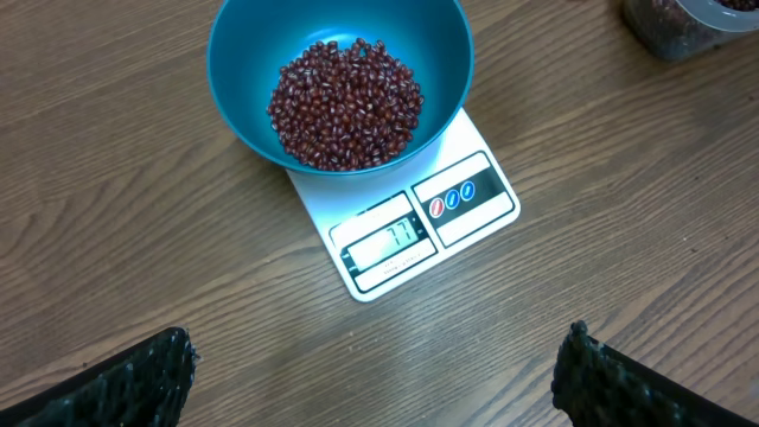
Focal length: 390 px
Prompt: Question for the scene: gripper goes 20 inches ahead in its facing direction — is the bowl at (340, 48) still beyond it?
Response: no

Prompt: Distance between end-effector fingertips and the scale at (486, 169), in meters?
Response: approximately 0.243 meters

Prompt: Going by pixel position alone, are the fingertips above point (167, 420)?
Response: yes

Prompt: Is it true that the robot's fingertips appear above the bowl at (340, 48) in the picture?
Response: no

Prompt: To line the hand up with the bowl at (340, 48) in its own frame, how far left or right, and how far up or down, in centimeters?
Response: 3.3 centimeters left, then 5.6 centimeters up

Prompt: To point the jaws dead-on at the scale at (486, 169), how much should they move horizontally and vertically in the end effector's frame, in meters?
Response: 0.085 meters right, then 0.032 meters down

